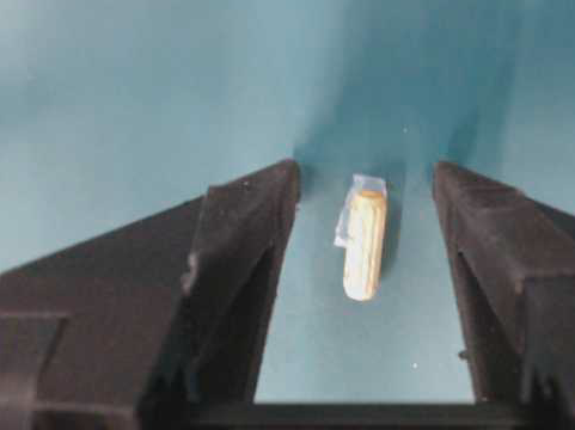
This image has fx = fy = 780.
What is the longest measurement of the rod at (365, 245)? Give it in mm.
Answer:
~30 mm
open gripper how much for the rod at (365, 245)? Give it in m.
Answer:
~0.013 m
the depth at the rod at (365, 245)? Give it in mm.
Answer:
~181 mm
